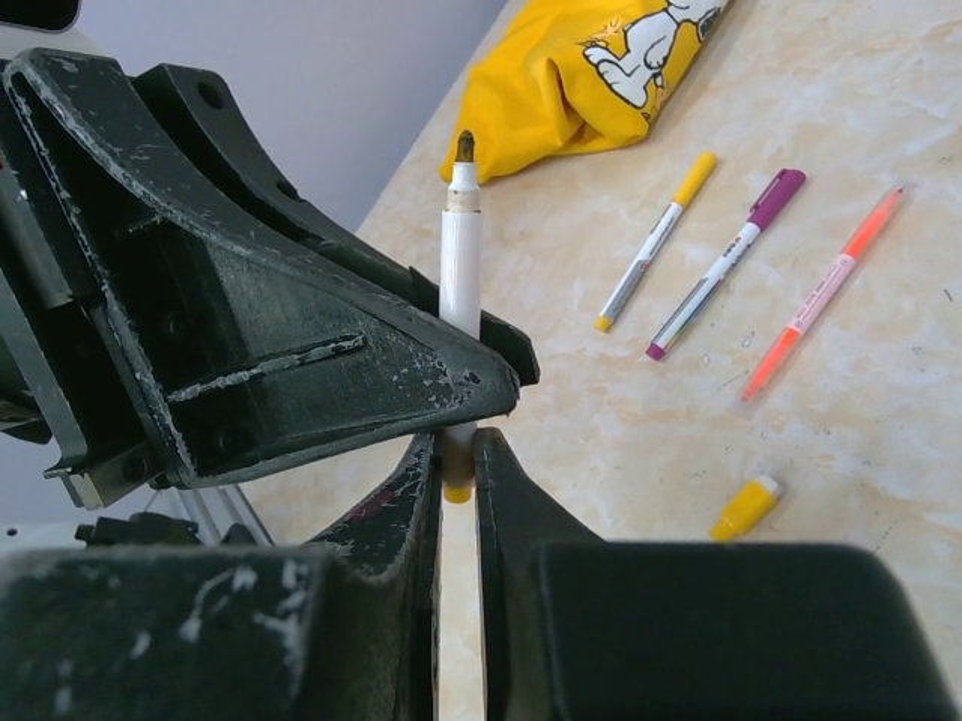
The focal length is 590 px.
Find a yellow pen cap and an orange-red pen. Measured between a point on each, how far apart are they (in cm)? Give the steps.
Yellow pen cap: pixel (707, 161), depth ≈ 39.5 cm
Orange-red pen: pixel (869, 229), depth ≈ 30.7 cm
Offset across the image ≈ 8.4 cm
Depth offset = 39.5 - 30.7 = 8.8 cm
Total distance = sqrt(offset across the image^2 + depth offset^2) = sqrt(8.4^2 + 8.8^2) = 12.2 cm
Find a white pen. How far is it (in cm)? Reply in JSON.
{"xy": [459, 299], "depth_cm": 12.9}
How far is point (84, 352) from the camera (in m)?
0.13
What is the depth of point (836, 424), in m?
0.28
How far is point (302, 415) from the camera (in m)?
0.14
